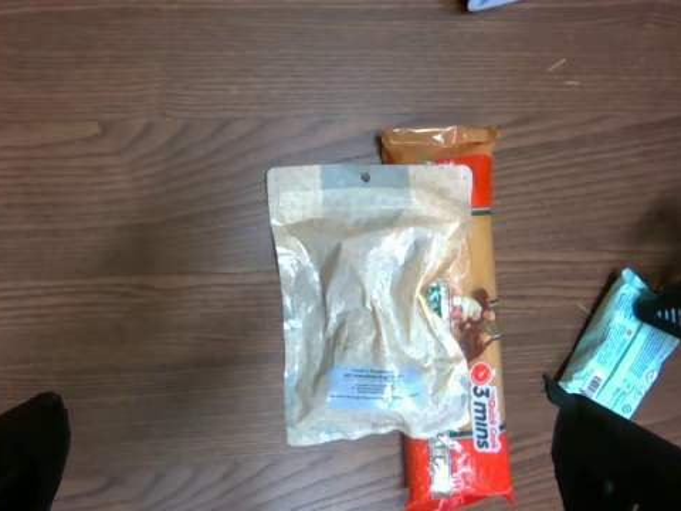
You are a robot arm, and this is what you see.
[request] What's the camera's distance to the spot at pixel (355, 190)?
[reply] 38.2 centimeters
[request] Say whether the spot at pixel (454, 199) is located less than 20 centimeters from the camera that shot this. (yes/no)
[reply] no
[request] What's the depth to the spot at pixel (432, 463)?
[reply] 38.3 centimeters
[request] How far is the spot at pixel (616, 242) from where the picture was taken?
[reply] 44.3 centimeters
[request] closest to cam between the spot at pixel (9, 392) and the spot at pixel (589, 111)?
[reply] the spot at pixel (9, 392)
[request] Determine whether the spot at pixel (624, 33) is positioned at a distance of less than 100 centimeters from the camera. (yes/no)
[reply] yes
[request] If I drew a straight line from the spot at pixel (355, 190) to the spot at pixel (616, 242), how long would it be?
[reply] 25.3 centimeters
